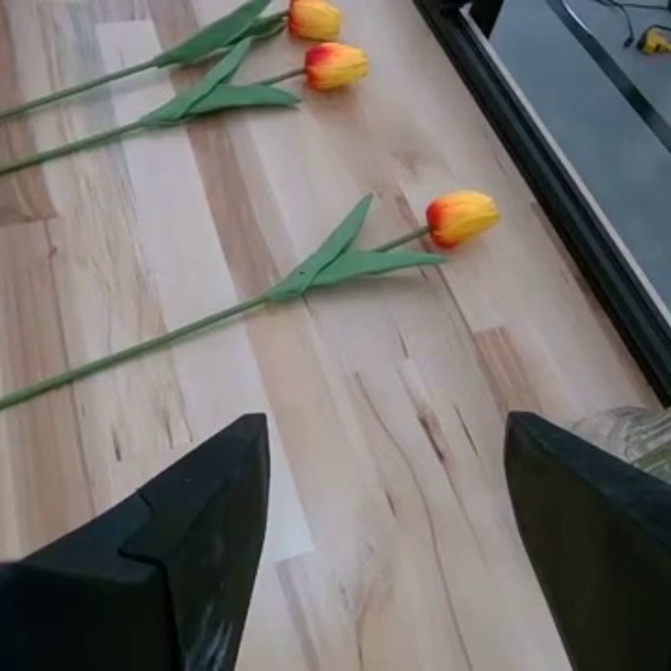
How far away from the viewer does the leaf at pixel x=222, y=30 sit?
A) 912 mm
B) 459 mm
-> B
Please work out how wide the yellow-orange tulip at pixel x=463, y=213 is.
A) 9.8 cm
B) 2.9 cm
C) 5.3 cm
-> B
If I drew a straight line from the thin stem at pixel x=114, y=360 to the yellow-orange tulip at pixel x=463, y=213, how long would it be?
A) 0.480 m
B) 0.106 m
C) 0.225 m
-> C
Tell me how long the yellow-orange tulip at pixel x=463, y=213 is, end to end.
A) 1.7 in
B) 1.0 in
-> A
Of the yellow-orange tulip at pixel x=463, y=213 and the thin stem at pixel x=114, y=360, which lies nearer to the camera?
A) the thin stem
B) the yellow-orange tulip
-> A
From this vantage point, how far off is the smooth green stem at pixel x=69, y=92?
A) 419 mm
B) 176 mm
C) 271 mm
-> A
